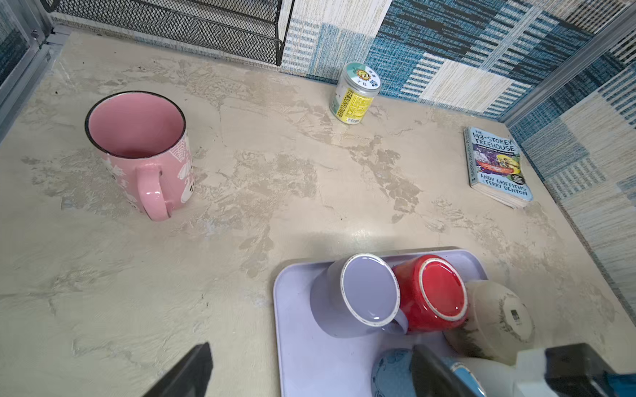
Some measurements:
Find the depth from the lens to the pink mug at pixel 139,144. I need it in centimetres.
About 29.8 centimetres from the camera.
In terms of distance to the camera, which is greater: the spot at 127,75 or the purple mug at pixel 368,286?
The spot at 127,75 is farther.
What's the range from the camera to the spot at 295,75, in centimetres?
About 59.1 centimetres.
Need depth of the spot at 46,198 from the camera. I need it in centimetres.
I'd estimate 28.4 centimetres.
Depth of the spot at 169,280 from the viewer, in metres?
Roughly 0.287 metres from the viewpoint.
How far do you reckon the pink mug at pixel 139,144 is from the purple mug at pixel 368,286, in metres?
It's about 0.321 metres.
